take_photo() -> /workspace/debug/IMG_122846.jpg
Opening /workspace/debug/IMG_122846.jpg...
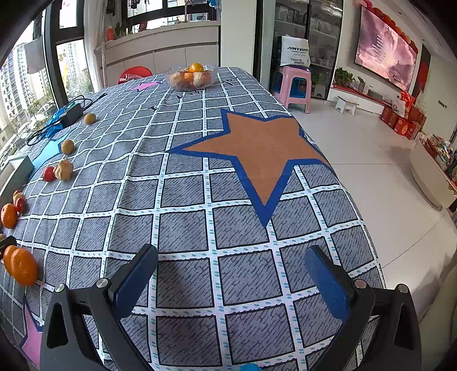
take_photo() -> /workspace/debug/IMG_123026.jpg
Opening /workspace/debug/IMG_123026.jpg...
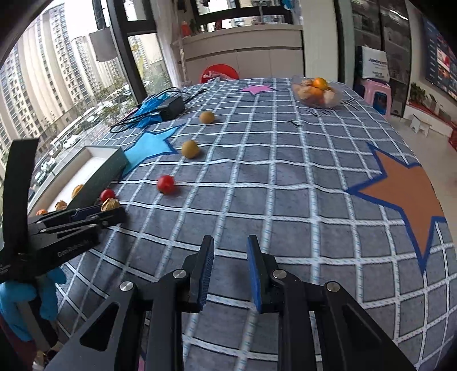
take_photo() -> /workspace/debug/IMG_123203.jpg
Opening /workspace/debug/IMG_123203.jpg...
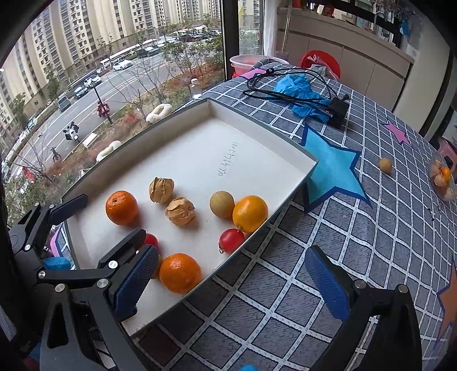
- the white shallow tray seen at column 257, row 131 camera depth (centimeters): 23.7
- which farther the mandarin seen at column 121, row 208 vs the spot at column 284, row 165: spot at column 284, row 165
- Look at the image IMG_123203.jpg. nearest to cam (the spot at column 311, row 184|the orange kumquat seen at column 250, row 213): orange kumquat seen at column 250, row 213
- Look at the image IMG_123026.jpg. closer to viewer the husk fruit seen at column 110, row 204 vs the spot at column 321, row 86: husk fruit seen at column 110, row 204
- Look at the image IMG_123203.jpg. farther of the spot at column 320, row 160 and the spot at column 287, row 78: spot at column 287, row 78
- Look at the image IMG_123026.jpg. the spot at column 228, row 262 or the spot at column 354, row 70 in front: spot at column 228, row 262
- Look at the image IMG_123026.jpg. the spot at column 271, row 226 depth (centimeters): 15.1
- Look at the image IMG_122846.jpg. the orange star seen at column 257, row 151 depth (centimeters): 18.0
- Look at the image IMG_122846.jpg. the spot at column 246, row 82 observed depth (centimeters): 34.9
